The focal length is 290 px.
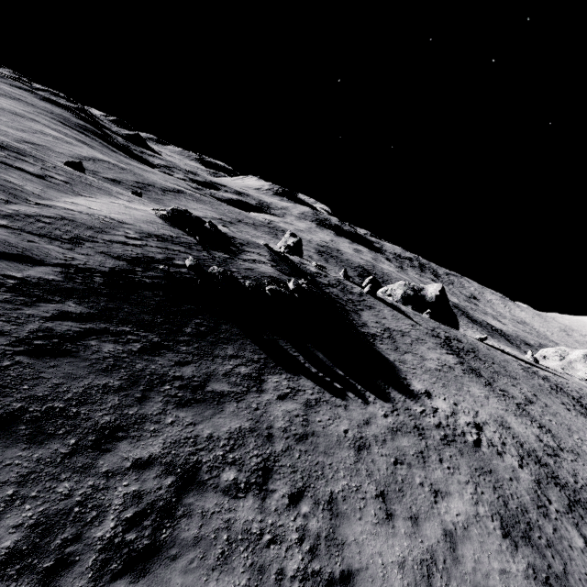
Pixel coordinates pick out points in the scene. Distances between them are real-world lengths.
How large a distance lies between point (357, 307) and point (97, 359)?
2404cm

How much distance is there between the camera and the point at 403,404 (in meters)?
16.0

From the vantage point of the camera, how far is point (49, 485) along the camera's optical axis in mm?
5637

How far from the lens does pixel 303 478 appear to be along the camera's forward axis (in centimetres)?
877

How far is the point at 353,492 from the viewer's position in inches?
359

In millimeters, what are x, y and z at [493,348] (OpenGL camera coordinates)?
(33372, -9088, -48875)

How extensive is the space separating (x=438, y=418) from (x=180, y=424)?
45.9 ft

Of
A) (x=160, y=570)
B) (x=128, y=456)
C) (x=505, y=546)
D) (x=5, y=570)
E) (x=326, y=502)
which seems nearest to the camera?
(x=5, y=570)

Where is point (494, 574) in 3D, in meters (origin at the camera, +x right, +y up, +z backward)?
(5.88, -8.21, -8.57)

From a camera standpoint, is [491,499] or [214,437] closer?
[214,437]

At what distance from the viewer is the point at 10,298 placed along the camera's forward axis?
9242 millimetres

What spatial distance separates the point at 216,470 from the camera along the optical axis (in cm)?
769

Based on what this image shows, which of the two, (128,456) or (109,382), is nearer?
(128,456)

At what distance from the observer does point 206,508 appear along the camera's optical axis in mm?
6742

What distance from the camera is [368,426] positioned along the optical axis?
12711 millimetres

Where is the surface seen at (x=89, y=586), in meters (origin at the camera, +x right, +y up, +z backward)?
(-3.31, -4.76, -4.77)

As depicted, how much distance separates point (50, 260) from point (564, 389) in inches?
2127

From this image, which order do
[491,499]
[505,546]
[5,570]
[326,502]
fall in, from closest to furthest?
[5,570]
[326,502]
[505,546]
[491,499]

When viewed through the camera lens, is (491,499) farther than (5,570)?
Yes

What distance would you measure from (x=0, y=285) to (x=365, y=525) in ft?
44.1

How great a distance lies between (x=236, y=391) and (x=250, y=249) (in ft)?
55.9

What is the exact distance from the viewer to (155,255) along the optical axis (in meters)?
16.7

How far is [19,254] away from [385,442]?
1639cm
